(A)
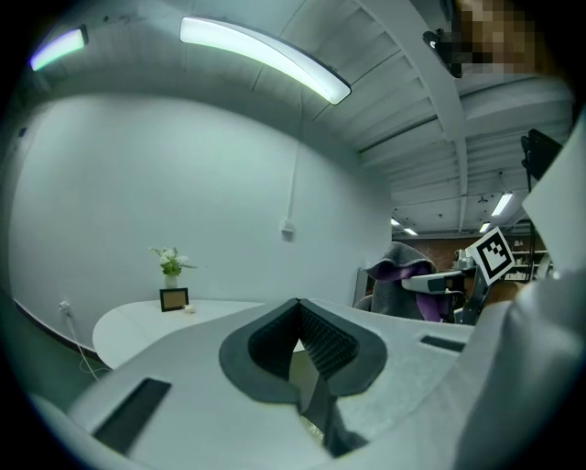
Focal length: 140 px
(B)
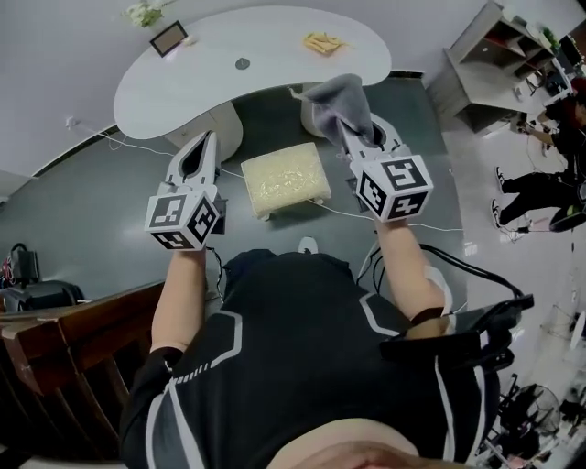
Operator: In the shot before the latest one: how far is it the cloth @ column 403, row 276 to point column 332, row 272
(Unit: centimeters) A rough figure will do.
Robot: 119 centimetres
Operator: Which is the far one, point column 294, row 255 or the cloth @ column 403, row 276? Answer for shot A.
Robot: point column 294, row 255
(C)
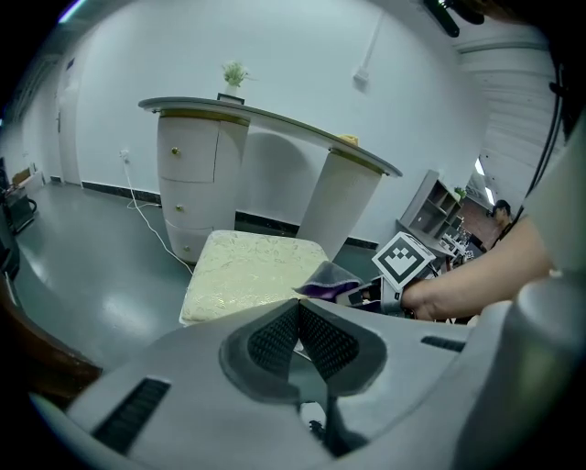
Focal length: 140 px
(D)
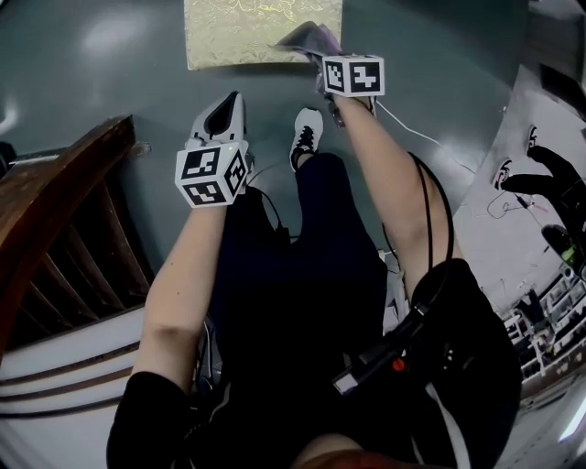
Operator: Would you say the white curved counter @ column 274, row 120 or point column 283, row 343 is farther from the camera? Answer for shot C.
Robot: the white curved counter @ column 274, row 120
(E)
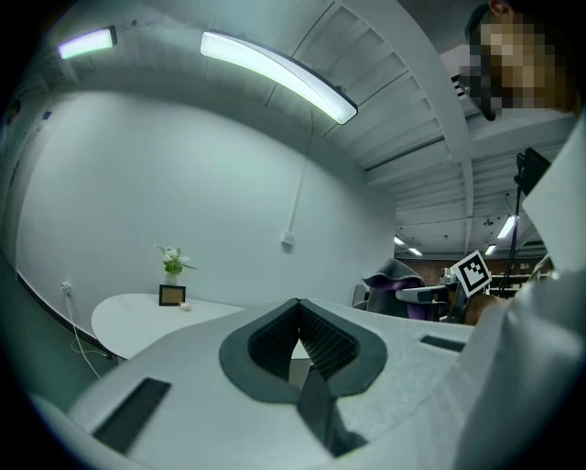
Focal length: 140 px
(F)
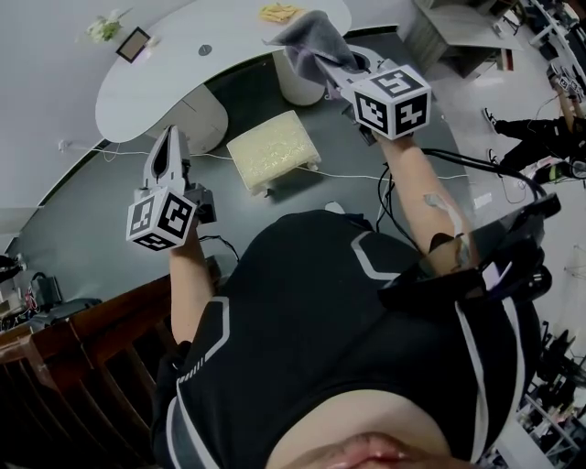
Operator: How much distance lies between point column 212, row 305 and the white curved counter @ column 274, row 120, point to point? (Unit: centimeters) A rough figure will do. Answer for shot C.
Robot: 50 centimetres
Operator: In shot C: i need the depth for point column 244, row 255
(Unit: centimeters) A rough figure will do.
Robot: 31 centimetres
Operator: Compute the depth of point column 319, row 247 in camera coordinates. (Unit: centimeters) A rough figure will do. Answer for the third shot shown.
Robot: 44 centimetres
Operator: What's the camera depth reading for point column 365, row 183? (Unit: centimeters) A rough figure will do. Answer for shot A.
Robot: 169 centimetres
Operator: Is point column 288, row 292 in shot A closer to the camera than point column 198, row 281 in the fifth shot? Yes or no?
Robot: no
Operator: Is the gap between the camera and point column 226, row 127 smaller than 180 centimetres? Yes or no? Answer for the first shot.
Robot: yes
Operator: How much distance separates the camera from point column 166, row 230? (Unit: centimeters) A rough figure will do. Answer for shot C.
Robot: 77 centimetres
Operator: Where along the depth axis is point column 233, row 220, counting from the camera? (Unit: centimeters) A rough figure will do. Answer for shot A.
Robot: 88 centimetres
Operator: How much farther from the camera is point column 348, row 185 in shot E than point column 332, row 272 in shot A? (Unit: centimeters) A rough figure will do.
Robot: 23 centimetres
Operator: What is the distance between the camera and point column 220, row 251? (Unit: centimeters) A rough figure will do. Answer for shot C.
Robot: 30 centimetres
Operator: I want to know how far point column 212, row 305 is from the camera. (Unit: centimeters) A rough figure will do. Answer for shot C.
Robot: 20 centimetres
